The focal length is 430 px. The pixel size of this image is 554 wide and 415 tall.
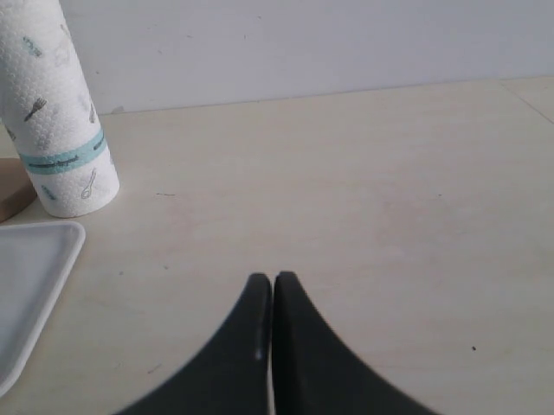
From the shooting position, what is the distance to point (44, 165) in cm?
41.4

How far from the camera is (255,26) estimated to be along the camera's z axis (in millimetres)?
613

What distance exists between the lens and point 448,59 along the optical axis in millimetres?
659

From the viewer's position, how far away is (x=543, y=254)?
0.364 m

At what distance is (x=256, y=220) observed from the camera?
43.1cm

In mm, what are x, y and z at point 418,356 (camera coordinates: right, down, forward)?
(98, 115, 294)

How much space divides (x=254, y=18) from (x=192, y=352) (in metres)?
0.467

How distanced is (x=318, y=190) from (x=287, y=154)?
0.303 ft

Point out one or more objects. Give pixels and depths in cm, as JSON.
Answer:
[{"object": "paper towel roll", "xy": [56, 113], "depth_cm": 39.3}]

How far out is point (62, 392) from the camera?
29.3cm

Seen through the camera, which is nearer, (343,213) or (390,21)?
(343,213)

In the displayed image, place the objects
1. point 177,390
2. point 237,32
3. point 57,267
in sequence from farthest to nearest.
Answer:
point 237,32, point 57,267, point 177,390

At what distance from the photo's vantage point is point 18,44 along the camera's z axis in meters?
0.351

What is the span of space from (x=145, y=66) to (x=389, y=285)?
48.5 cm

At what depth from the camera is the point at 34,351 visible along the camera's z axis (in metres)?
0.323

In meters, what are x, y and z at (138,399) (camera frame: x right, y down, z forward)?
(-0.091, 0.139, 0.285)

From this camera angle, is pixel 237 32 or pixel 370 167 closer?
pixel 370 167

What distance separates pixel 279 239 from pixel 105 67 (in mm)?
413
